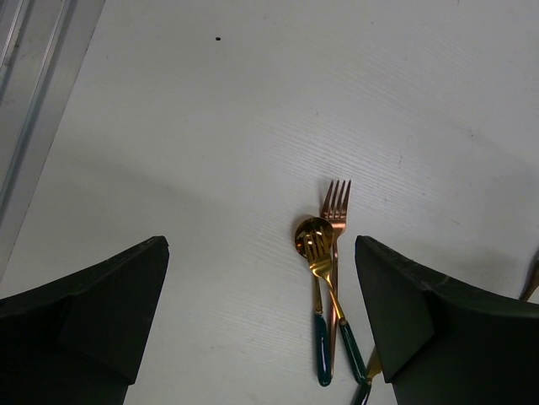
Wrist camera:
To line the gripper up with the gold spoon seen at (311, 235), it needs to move 0.043m right.
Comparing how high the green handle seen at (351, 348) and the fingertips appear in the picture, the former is lower.
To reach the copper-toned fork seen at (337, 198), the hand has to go right.
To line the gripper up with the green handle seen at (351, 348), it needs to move 0.090m right.
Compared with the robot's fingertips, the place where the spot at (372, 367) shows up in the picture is lower.
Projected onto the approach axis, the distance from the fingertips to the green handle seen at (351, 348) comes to 0.021m.
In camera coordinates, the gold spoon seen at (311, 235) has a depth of 0.313m.
